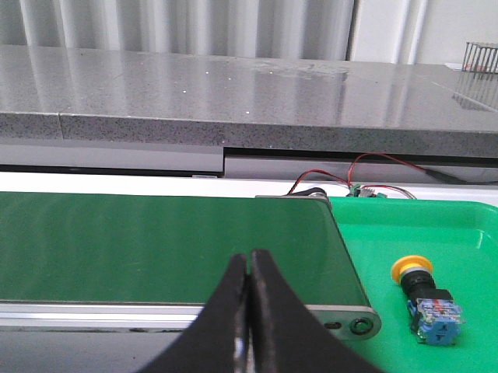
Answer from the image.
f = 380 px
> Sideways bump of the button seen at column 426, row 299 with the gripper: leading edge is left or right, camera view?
Right
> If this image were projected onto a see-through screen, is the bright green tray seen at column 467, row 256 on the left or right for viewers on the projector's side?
Right
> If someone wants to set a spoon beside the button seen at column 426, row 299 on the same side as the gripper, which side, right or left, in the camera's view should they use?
Left
